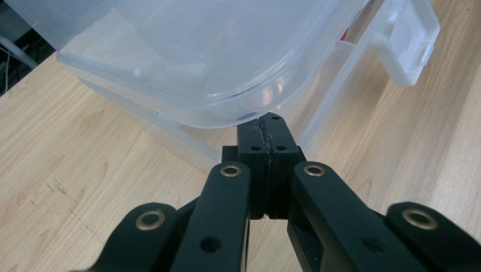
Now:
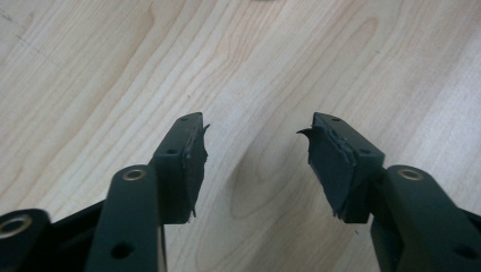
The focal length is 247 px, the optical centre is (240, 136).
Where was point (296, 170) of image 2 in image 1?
out of view
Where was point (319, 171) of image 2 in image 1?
on the gripper
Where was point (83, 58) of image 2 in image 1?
hidden
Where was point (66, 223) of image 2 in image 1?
on the gripper
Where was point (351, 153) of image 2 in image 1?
on the gripper
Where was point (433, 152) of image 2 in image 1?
out of view
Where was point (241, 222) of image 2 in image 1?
out of view
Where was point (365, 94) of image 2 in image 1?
out of view
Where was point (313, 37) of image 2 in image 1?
hidden
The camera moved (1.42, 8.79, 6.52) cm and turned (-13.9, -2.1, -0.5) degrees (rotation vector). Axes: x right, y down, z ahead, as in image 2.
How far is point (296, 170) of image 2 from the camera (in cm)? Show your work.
In image 1: out of view, so can't triangulate
Depth by eye ≈ 11.8 cm
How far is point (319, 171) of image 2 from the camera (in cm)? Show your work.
In image 1: it moves with the camera, so can't triangulate
Depth by eye ≈ 9.5 cm
